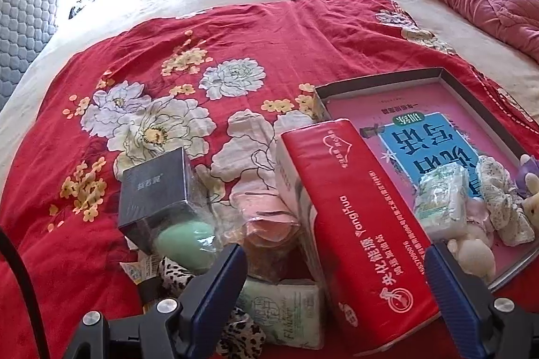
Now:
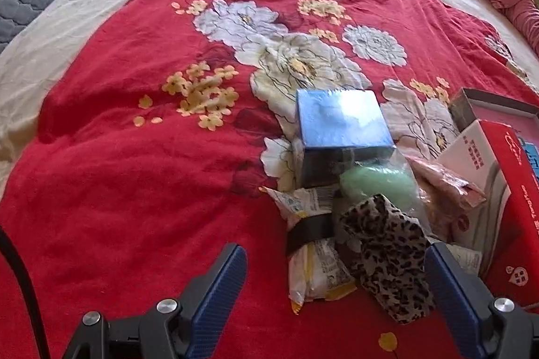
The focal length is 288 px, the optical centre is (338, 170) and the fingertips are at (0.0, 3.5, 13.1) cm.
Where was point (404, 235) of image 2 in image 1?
[181, 292]
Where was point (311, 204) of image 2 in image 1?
[147, 270]
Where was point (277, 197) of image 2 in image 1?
[125, 270]
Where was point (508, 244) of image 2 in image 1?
[332, 275]
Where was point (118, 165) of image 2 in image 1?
[40, 268]
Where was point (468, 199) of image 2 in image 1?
[265, 234]
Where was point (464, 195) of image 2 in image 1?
[257, 232]
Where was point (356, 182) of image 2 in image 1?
[159, 247]
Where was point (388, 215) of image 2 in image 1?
[164, 277]
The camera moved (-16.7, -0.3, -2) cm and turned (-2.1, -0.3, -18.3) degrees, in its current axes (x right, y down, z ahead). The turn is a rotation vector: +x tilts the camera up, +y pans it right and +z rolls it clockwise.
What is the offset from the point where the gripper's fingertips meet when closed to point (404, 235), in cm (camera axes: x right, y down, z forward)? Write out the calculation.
Same point in image 1: (181, 292)
Lens distortion: too large to triangulate
Estimated depth ≈ 18.2 cm
Right of the camera ≈ 4.4 cm
Down from the camera ≈ 4.2 cm
From the fingertips = (right, down, depth) − fingertips = (4.4, 4.2, 18.2) − (0.0, 3.5, 13.1) = (4.4, 0.7, 5.1) cm
Between the fingers? no
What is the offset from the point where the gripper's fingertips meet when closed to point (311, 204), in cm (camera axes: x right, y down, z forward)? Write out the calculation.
Same point in image 1: (147, 270)
Lens distortion: too large to triangulate
Estimated depth ≈ 22.7 cm
Right of the camera = (x − centre x) × depth / focal length = (311 − 338) × 22.7 / 288 = -2.1 cm
Down from the camera = (y − centre y) × depth / focal length = (204 − 170) × 22.7 / 288 = 2.7 cm
From the fingertips = (right, down, depth) − fingertips = (-2.1, 2.7, 22.7) − (0.0, 3.5, 13.1) = (-2.1, -0.8, 9.6) cm
Between the fingers? no
